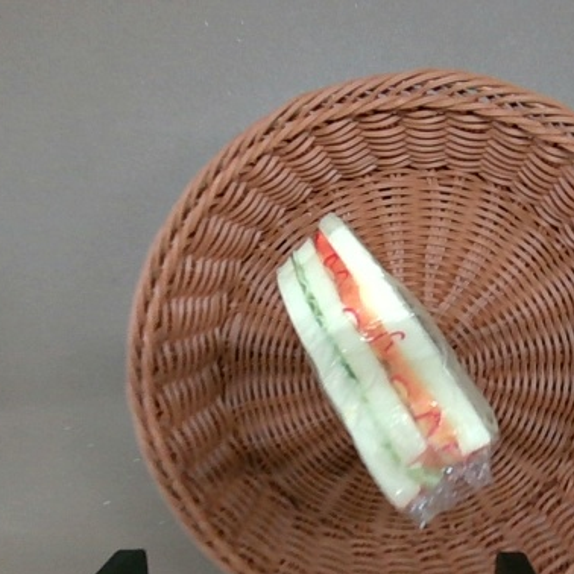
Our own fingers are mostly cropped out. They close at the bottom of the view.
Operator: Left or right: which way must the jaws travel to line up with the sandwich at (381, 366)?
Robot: Right.
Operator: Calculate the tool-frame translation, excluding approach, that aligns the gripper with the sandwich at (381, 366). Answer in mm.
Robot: 17 millimeters right / 41 millimeters up.
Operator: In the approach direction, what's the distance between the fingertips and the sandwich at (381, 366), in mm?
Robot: Around 86 millimeters.
